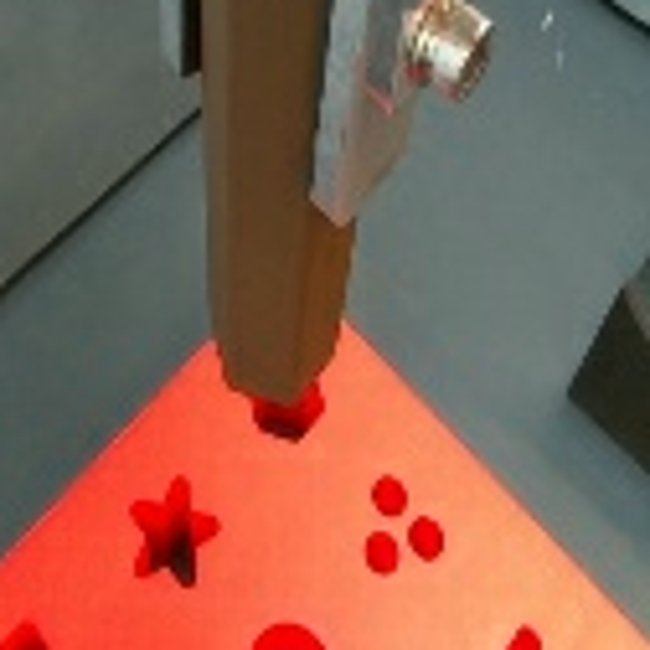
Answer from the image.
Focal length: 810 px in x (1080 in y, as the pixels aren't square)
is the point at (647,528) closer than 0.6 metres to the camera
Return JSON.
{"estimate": true}

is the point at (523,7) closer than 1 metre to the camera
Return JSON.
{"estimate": true}

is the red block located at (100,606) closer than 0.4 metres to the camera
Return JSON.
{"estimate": true}

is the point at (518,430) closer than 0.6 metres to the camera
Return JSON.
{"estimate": true}

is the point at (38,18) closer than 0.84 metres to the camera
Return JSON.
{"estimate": true}

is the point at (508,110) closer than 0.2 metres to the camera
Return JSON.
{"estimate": false}

